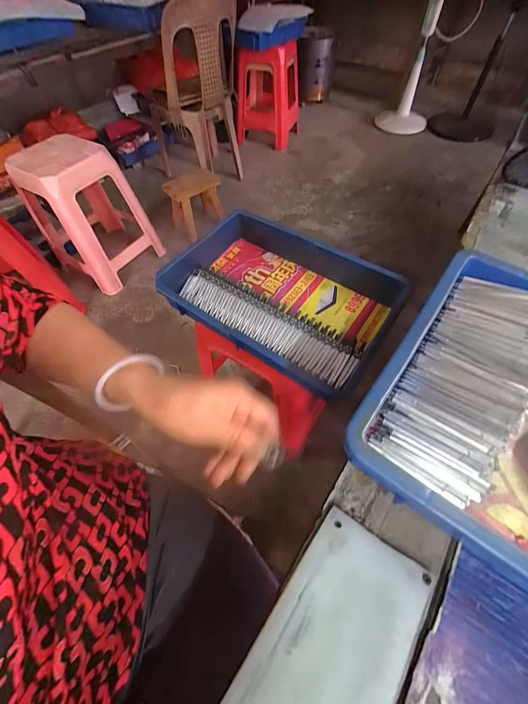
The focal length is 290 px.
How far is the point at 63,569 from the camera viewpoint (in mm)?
235

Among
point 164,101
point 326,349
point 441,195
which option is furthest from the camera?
point 441,195

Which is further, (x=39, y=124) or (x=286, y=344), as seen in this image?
(x=39, y=124)

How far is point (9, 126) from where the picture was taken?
50.09 inches

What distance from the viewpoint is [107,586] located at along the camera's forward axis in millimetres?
269

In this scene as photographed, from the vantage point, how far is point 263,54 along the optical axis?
146.2 cm

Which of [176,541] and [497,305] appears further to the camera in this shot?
[176,541]

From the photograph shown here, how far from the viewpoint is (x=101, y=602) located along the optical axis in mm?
258

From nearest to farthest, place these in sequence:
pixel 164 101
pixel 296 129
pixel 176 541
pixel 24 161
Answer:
pixel 176 541, pixel 24 161, pixel 164 101, pixel 296 129

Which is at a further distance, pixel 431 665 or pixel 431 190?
pixel 431 190

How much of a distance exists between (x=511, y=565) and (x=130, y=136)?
2105mm

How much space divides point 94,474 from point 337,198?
1698 millimetres

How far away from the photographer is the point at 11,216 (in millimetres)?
1304

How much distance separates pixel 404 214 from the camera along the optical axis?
4.661 feet

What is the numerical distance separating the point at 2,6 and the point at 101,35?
1.358 feet

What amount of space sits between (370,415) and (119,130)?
204.0cm

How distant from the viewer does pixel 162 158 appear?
5.299 feet

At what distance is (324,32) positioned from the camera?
1.850m

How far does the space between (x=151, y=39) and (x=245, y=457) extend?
160.7 cm

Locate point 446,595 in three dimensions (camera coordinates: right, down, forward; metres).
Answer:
(0.147, 0.197, 0.231)

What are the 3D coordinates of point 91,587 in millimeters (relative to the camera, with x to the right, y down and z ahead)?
(-155, 211, 256)

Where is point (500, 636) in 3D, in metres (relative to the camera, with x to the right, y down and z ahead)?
(0.182, 0.219, 0.220)

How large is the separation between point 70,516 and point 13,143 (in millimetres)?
1727
